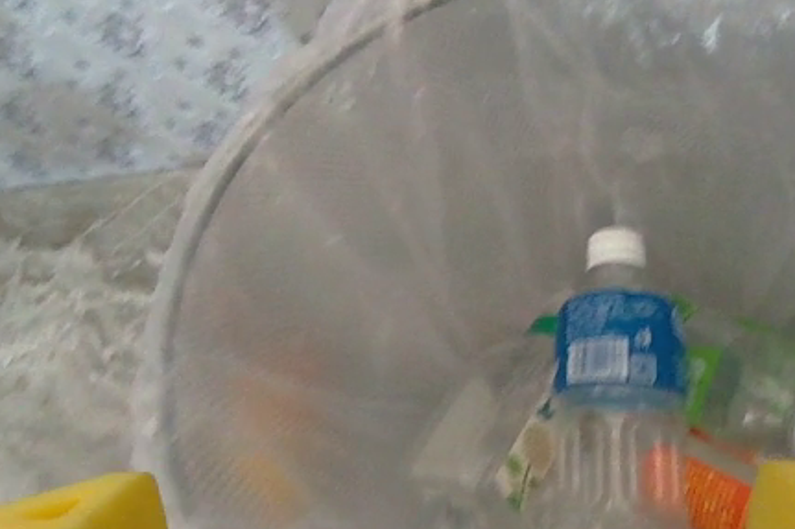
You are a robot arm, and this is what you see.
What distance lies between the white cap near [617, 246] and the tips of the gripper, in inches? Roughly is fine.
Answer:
12 inches
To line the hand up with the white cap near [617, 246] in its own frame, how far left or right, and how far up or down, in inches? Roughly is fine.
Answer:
Right 4 inches, then down 4 inches
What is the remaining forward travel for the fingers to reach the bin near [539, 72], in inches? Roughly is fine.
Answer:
10 inches
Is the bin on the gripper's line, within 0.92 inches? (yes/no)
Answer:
No
